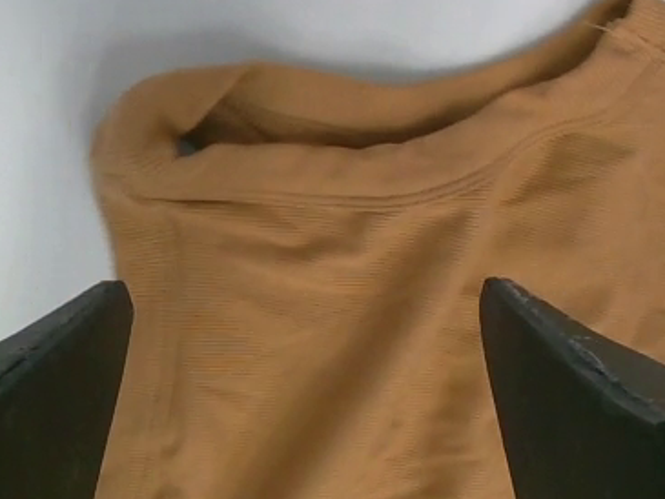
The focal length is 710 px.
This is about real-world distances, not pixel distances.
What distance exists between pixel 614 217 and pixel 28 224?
0.21 meters

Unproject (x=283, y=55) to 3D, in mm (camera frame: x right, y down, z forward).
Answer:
(-17, -68, 245)

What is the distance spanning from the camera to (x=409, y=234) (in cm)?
26.0

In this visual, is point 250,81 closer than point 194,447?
Yes

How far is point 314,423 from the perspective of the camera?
27.7cm

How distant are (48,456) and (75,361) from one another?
1.6 cm

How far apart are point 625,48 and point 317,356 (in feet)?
0.52

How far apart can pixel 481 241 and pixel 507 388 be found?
5.39 inches

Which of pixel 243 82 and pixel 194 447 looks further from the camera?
pixel 194 447

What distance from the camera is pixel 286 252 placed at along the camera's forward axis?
260 millimetres

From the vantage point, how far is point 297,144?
0.820ft

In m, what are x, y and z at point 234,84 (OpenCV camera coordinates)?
(-0.033, -0.056, 0.238)

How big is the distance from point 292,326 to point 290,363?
0.048 ft

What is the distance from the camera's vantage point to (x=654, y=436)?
7.6cm

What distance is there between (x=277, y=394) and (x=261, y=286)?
0.04 meters

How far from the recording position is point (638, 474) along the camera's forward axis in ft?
0.26

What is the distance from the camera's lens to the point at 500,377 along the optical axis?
135mm

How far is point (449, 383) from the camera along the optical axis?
0.917 feet

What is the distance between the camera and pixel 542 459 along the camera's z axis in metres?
0.11

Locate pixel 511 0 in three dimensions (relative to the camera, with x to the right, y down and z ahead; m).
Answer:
(0.063, -0.088, 0.248)
